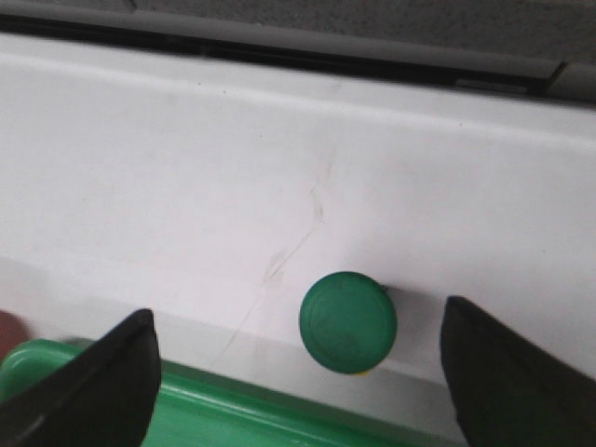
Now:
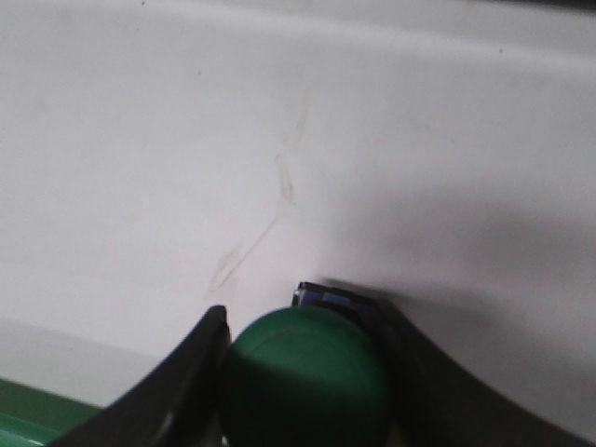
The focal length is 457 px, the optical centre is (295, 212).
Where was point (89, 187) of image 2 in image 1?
[183, 209]
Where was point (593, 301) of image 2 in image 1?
[527, 289]
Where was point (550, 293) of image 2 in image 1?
[497, 284]
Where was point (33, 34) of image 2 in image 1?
[148, 108]
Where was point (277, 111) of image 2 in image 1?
[312, 160]
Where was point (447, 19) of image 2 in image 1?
[425, 103]
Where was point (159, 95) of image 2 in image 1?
[233, 149]
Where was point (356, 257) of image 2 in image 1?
[365, 258]
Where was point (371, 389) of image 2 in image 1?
moved
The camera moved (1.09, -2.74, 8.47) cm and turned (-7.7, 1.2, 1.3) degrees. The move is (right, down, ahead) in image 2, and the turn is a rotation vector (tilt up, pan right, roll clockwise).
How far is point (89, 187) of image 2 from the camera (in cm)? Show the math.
Same point in image 1: (183, 209)
Lens distortion: small
Without the rotation = (183, 209) rotated by (7.7, -1.2, -1.3) degrees = (171, 150)
Parallax in x = 171 - 89 = 82 px
Pixels from centre = 171 - 295 = -124 px
Depth = (focal length × move right - pixels from centre × move ahead) / parallax = (457 × 1.09 - (-124) × 8.47) / 82 = (498.13 - (-1050.28)) / 82 = 1548.41 / 82 = 18.9 cm
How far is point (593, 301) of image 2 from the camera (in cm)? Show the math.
Same point in image 1: (527, 289)
Lens distortion: small
Without the rotation = (527, 289) rotated by (7.7, -1.2, -1.3) degrees = (513, 221)
Parallax in x = 513 - 593 = -80 px
Pixels from centre = 513 - 295 = 218 px
Depth = (focal length × move right - pixels from centre × move ahead) / parallax = (457 × 1.09 - 218 × 8.47) / (-80) = (498.13 - 1846.46) / (-80) = -1348.33 / (-80) = 16.9 cm
